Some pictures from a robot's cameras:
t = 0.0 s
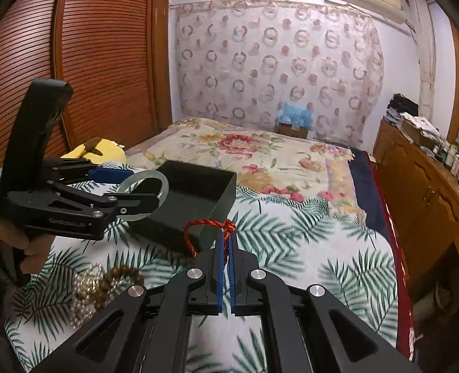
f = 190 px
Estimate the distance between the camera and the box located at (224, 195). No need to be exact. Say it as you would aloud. twenty-four centimetres
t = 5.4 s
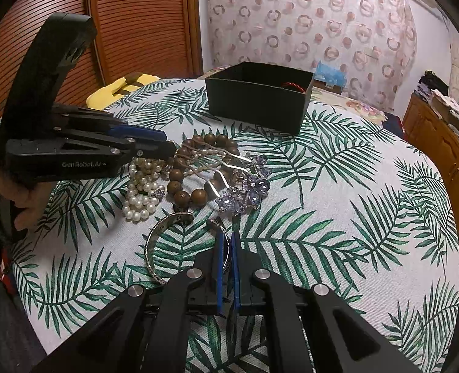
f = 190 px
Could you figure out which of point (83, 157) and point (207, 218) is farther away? point (207, 218)
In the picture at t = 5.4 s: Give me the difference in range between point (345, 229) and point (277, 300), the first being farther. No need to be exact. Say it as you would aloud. seven centimetres
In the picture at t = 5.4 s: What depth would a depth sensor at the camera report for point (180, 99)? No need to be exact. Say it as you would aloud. thirty-one centimetres
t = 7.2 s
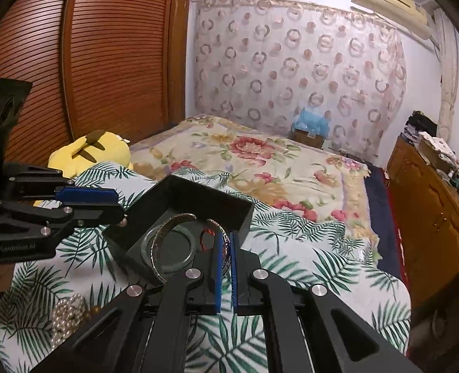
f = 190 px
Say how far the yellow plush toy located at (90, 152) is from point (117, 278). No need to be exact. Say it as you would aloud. fifty-nine centimetres
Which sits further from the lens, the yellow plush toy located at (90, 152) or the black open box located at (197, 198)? the yellow plush toy
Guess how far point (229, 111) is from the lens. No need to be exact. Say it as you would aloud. two hundred four centimetres
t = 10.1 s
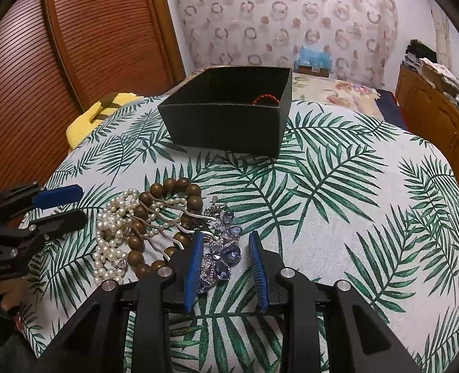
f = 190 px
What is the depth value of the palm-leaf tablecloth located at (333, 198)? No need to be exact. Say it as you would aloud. fourteen centimetres
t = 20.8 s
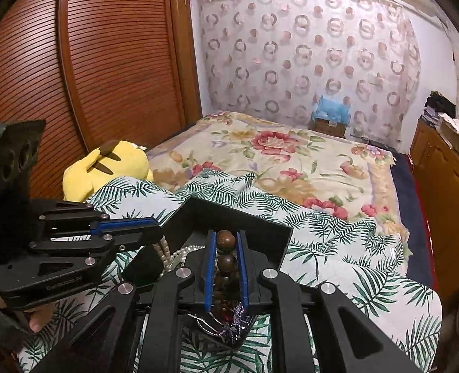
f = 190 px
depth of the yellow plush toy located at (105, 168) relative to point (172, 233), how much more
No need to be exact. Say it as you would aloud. thirty-six centimetres
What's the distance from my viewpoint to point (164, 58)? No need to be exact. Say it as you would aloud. ninety-two centimetres
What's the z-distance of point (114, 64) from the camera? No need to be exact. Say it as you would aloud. sixty-five centimetres
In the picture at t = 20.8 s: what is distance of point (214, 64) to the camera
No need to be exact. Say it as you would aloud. one hundred seventy-nine centimetres
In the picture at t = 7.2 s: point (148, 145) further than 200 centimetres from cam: no
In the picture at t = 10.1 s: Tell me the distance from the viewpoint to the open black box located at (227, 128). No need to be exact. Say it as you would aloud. seventeen centimetres
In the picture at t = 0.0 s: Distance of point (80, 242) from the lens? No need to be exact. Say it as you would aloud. twenty-three centimetres
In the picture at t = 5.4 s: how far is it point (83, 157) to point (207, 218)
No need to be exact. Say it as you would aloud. ten centimetres
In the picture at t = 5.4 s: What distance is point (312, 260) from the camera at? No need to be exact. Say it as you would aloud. twelve centimetres
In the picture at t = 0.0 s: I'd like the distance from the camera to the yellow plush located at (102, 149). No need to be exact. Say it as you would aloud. sixty-four centimetres
